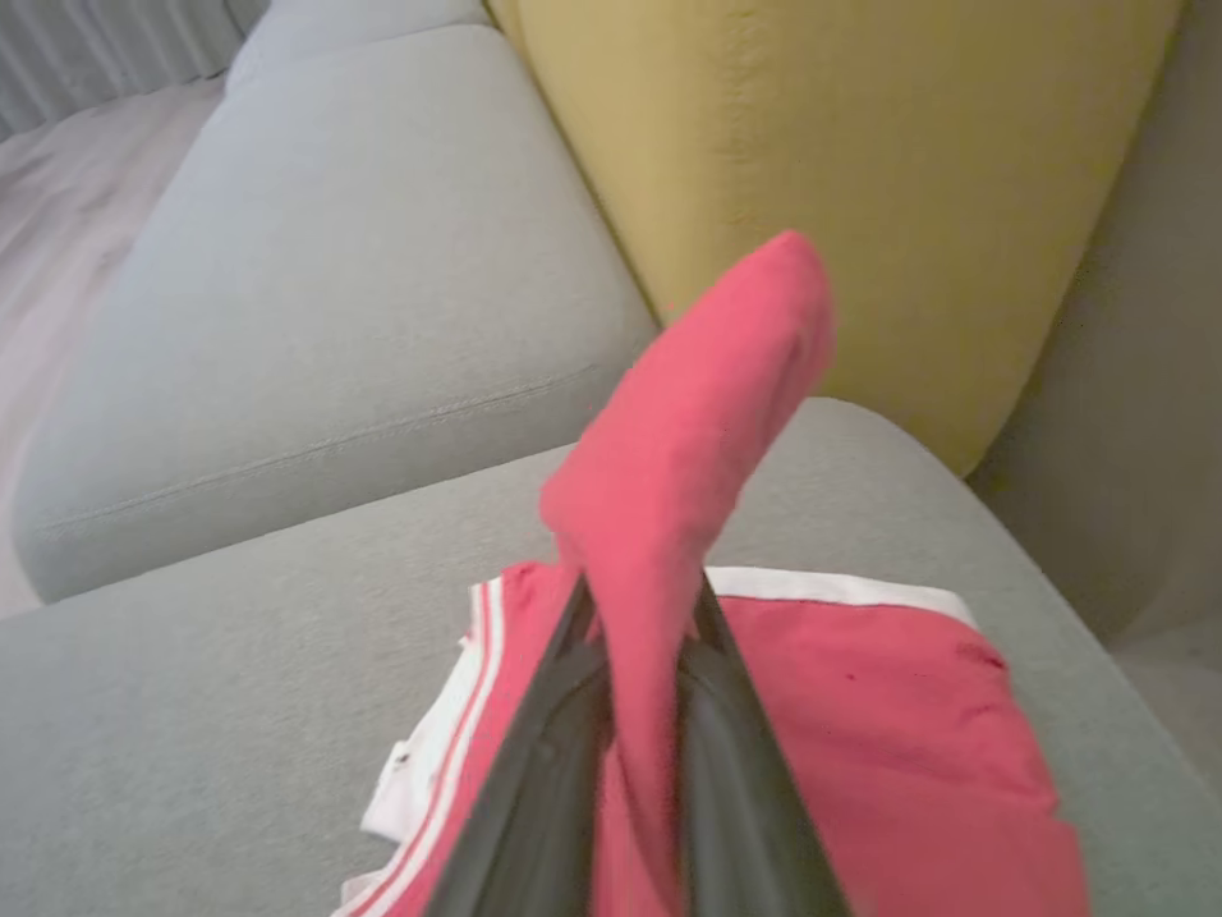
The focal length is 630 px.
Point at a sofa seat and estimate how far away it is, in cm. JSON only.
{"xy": [373, 328], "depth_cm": 51.6}
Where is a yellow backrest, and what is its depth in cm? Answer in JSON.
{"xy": [903, 125], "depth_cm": 35.3}
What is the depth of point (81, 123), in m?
2.502
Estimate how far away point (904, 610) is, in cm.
25.2
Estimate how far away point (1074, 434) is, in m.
0.547
